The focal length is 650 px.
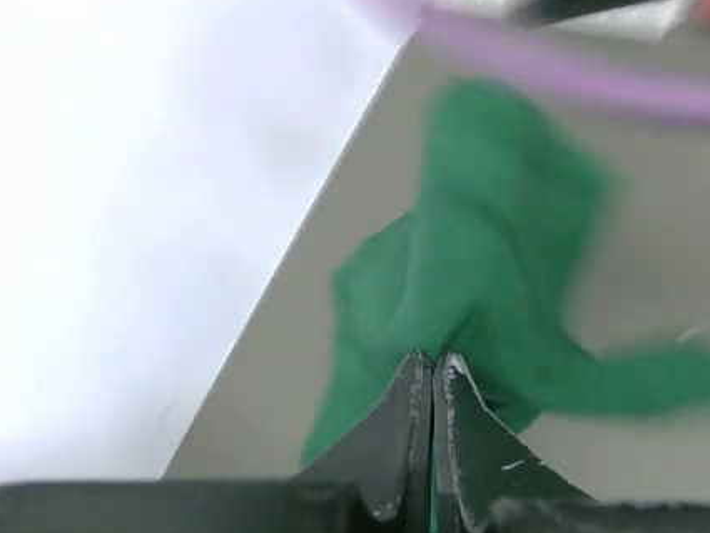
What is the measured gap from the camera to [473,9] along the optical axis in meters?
0.673

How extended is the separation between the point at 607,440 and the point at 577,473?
35 millimetres

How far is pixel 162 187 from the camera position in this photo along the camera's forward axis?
1.922 feet

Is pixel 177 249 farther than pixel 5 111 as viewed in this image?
Yes

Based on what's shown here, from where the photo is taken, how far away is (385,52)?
0.708 metres

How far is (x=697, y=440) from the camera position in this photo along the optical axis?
1.445 ft

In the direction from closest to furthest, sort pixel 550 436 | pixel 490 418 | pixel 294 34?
pixel 490 418
pixel 550 436
pixel 294 34

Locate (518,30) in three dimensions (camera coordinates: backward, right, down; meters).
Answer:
(-0.643, 0.164, -0.235)

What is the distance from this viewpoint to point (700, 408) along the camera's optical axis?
44.4 centimetres

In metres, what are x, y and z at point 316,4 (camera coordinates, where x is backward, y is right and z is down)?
(-0.625, -0.035, -0.246)

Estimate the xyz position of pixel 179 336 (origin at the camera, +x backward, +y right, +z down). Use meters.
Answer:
(-0.660, -0.170, 0.069)

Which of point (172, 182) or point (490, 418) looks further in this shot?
point (172, 182)

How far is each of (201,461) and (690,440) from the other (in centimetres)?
47.4

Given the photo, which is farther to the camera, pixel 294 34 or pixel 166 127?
pixel 294 34

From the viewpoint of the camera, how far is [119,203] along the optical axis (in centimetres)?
56.2

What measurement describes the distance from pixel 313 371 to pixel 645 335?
31.5 cm

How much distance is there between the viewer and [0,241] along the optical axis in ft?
1.673

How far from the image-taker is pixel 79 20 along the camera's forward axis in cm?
49.0

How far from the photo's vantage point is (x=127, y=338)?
619 millimetres

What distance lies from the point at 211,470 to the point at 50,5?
0.440 metres

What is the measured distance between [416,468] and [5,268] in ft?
1.678

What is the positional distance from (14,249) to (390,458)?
50.5 centimetres

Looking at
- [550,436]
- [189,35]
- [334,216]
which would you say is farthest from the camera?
[334,216]
